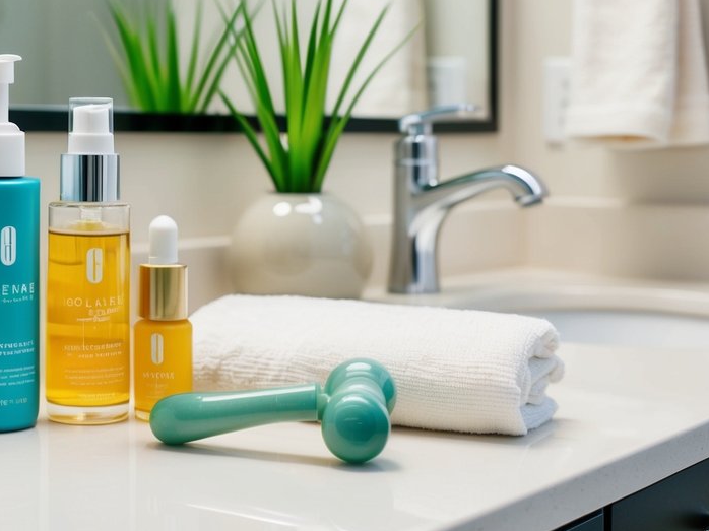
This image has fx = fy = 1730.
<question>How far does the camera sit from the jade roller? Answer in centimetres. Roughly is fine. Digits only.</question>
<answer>86</answer>
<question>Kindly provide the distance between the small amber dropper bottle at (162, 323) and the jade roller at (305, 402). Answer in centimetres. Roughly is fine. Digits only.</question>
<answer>10</answer>
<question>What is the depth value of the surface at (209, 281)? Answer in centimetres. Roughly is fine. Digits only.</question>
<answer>123</answer>
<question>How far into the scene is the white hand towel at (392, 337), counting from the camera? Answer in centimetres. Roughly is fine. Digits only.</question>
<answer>93</answer>
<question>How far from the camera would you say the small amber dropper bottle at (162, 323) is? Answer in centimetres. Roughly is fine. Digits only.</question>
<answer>92</answer>
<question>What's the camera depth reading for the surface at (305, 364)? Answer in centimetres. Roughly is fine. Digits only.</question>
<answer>94</answer>
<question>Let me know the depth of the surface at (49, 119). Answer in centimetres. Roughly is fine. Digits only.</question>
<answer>113</answer>
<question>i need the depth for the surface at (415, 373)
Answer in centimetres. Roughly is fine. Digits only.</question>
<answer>90</answer>
